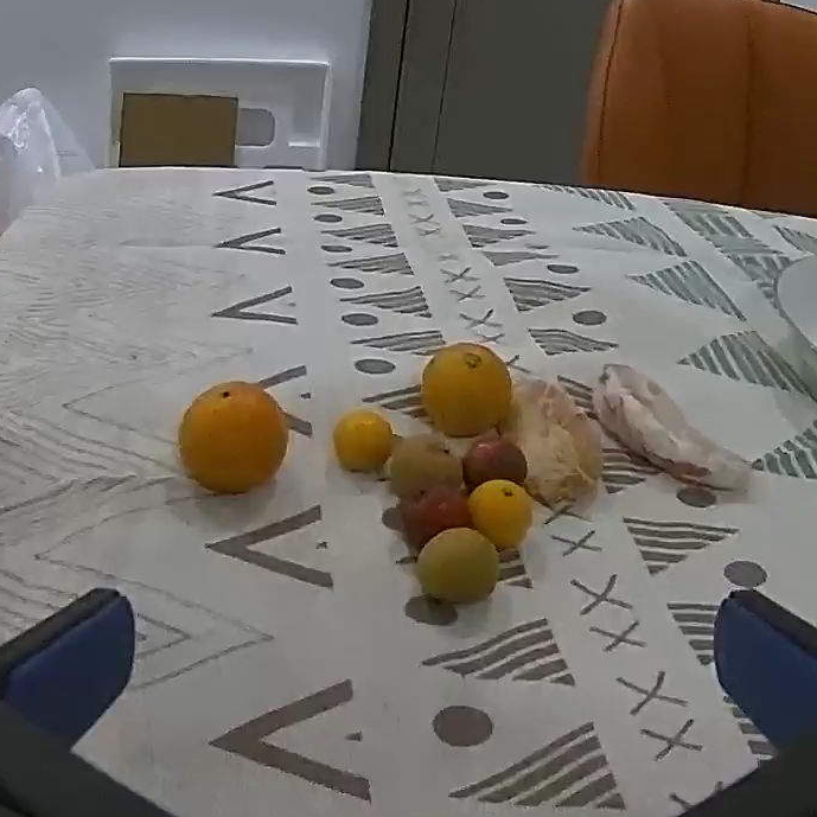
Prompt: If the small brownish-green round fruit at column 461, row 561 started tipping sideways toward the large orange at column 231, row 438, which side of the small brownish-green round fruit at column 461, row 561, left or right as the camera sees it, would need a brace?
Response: left

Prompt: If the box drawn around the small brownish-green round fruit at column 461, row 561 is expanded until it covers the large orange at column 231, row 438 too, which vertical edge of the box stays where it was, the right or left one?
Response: right

